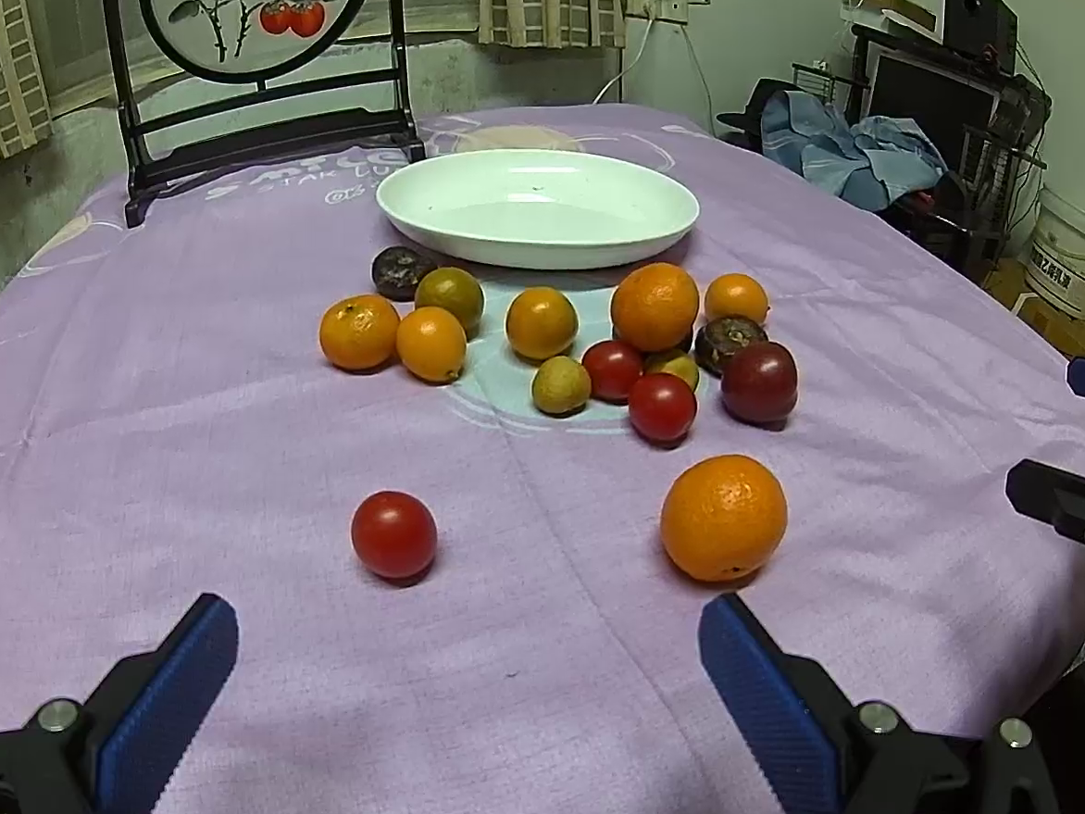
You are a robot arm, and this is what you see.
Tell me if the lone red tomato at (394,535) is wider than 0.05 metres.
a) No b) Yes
a
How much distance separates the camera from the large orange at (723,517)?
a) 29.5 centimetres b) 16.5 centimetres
b
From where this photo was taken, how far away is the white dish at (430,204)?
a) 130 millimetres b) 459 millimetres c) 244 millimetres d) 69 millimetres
b
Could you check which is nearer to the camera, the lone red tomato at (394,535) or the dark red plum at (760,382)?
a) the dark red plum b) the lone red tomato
b
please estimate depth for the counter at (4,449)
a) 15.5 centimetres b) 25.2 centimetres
b
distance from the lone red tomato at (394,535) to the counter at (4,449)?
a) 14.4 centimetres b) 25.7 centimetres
b
